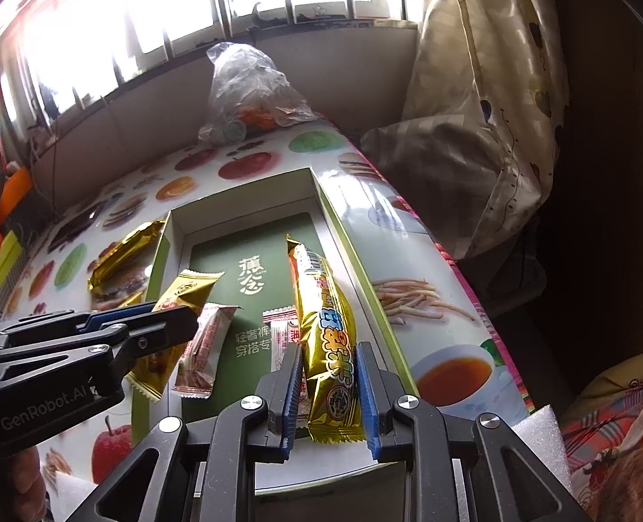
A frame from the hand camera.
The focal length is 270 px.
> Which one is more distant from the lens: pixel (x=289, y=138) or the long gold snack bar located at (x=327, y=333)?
pixel (x=289, y=138)
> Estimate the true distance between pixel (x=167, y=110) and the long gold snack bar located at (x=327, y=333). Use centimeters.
64.8 centimeters
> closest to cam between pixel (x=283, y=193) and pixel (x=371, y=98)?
pixel (x=283, y=193)
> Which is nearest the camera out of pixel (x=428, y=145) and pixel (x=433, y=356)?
pixel (x=433, y=356)
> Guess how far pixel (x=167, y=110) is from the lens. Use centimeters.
48.9 centimeters
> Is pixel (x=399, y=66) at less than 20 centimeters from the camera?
no
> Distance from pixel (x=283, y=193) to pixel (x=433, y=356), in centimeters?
20.1 centimeters
